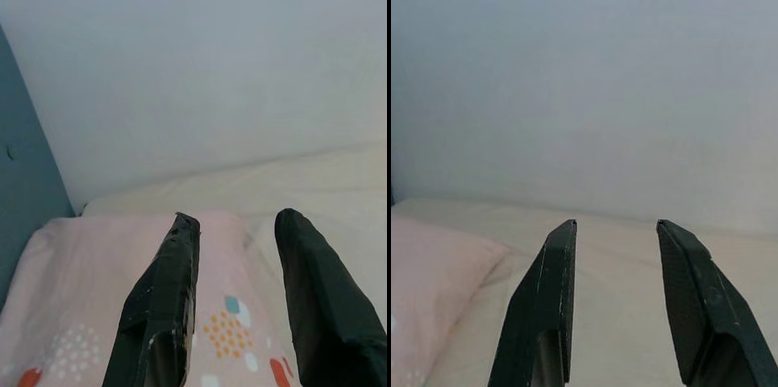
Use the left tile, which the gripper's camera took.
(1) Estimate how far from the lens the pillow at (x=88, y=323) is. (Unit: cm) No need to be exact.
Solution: 37 cm.
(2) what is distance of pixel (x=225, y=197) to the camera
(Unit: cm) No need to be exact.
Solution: 81 cm.
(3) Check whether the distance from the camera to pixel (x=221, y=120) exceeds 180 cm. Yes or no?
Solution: No.
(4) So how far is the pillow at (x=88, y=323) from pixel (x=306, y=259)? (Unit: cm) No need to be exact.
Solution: 35 cm.
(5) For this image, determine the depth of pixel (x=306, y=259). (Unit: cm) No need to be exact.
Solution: 8 cm.
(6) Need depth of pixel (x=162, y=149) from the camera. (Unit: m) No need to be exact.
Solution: 0.86 m.
